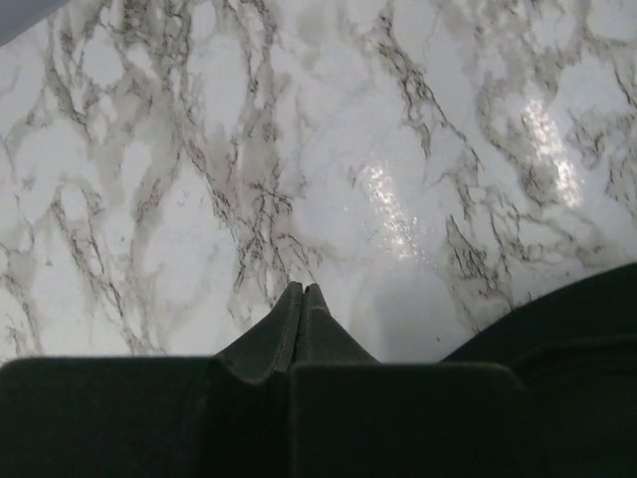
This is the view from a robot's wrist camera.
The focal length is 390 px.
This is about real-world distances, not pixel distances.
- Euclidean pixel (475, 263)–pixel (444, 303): 3.0 cm
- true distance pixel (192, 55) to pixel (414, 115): 18.2 cm
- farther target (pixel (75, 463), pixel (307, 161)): pixel (307, 161)
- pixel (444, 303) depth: 23.7 cm
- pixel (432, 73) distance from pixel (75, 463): 26.5 cm
